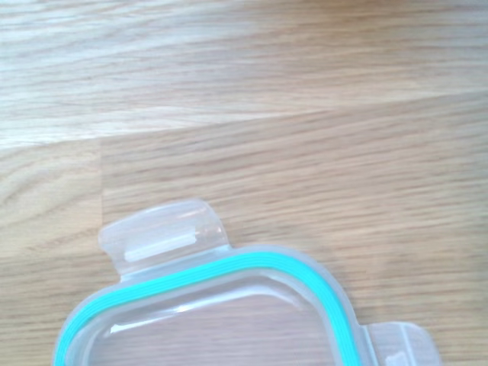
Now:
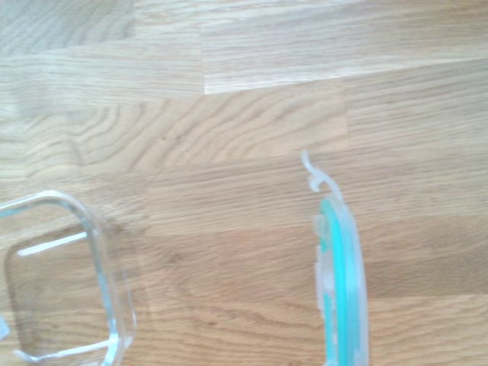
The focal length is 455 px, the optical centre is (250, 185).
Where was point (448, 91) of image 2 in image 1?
[247, 165]
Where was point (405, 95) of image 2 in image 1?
[185, 170]
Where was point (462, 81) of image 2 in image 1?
[268, 150]
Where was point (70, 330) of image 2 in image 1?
out of view
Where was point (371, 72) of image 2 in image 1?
[140, 132]
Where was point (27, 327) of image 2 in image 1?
out of view
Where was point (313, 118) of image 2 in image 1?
[57, 200]
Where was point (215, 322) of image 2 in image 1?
out of view
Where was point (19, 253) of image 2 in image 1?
out of view
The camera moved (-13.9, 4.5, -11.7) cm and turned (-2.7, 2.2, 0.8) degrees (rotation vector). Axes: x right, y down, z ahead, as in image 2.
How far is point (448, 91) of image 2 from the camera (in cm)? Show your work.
In image 1: (247, 165)
Lens distortion: small
Without the rotation = (247, 165) rotated by (2.7, -2.2, -0.8) degrees = (229, 144)
Disparity in x = 229 − 448 = -219 px
Pixels from centre = 229 − 250 = -21 px
Depth = (focal length × move right − pixels from centre × move ahead) ÷ disparity = (455 × (-13.9) − (-21) × (-11.7)) ÷ (-219) = (-6324.5 − 245.7) ÷ (-219) = -6570.2 ÷ (-219) = 30.0 cm
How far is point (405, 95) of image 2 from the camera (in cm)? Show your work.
In image 1: (185, 170)
Lens distortion: small
Without the rotation = (185, 170) rotated by (2.7, -2.2, -0.8) degrees = (167, 149)
Disparity in x = 167 − 405 = -238 px
Pixels from centre = 167 − 250 = -83 px
Depth = (focal length × move right − pixels from centre × move ahead) ÷ disparity = (455 × (-13.9) − (-83) × (-11.7)) ÷ (-238) = (-6324.5 − 971.1) ÷ (-238) = -7295.6 ÷ (-238) = 30.7 cm
